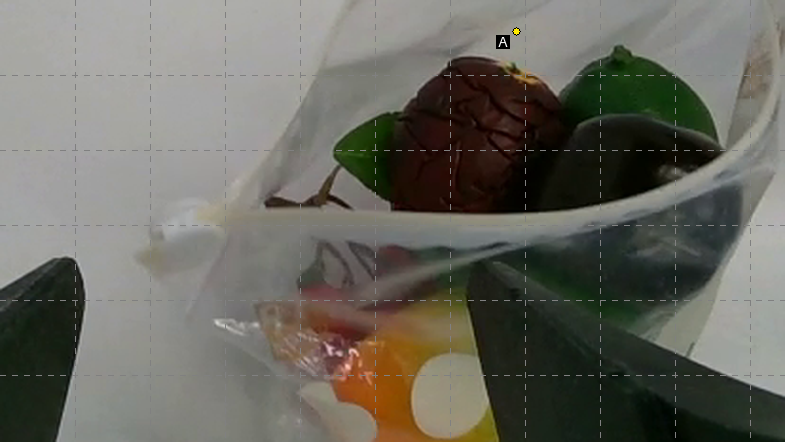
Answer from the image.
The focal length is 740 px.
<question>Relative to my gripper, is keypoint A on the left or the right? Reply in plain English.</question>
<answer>Keypoint A? right.</answer>
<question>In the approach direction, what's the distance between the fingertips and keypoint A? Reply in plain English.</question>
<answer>Approx. 138mm.</answer>
